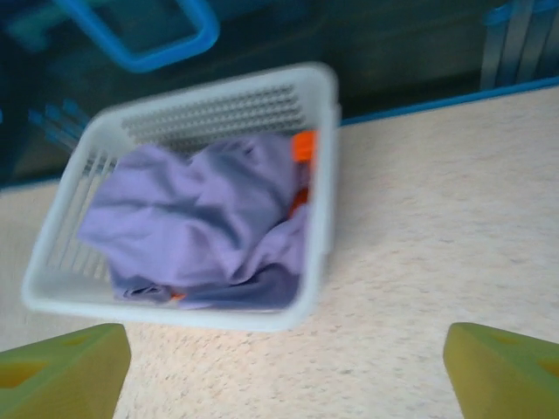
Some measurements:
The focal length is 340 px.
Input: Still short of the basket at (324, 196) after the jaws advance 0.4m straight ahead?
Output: nope
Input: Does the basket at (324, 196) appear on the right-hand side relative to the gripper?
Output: yep
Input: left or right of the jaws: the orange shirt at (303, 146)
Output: right
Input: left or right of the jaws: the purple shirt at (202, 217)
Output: left
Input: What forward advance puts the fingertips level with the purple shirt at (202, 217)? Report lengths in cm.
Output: ~20.5cm
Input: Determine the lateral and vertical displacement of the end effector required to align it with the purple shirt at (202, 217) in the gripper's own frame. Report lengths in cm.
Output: left by 7.3cm, then down by 6.8cm
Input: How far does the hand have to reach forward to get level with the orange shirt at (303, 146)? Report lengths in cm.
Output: ~27.9cm
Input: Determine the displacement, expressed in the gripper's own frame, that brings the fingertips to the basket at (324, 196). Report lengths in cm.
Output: right by 3.3cm, then down by 3.8cm, then forward by 18.5cm
